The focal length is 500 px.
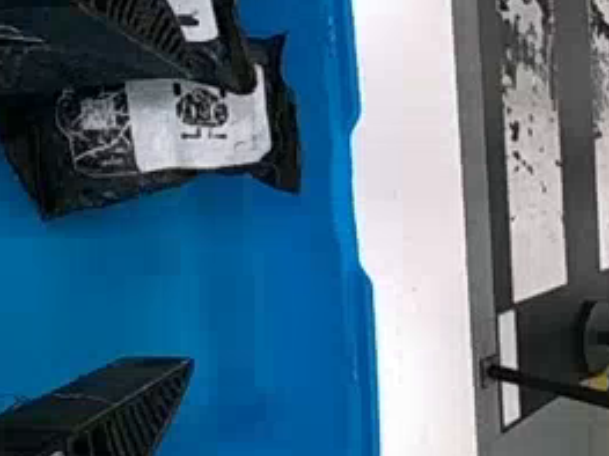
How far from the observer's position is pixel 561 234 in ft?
6.396

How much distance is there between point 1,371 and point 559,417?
2.173 meters

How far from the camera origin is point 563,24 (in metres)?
1.945

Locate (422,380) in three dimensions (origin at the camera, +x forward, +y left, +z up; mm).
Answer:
(397, -96, -123)

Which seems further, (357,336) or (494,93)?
(494,93)

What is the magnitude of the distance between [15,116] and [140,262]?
0.291 feet

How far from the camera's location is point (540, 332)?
1865 mm

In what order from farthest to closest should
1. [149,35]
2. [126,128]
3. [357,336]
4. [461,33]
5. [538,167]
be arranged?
[538,167]
[461,33]
[357,336]
[126,128]
[149,35]

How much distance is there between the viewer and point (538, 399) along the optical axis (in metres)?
1.842

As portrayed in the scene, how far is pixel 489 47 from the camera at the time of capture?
5.439ft

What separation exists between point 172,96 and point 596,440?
251.2cm

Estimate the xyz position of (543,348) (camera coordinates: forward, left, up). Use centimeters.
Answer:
(187.3, -94.0, -47.8)

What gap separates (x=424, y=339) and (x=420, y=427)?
0.232ft

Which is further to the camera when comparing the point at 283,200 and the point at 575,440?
the point at 575,440

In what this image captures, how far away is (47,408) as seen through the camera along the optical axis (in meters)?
0.141

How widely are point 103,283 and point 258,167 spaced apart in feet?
0.317

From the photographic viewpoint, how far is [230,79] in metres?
0.238

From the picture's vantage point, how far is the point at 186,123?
0.247 metres

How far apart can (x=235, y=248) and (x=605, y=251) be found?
7.802ft

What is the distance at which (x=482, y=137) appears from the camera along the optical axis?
5.392 ft

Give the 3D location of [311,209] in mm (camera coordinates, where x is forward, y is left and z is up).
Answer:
(273, -5, 10)

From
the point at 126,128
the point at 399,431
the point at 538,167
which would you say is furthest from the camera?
the point at 538,167

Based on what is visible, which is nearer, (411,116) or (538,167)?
(411,116)
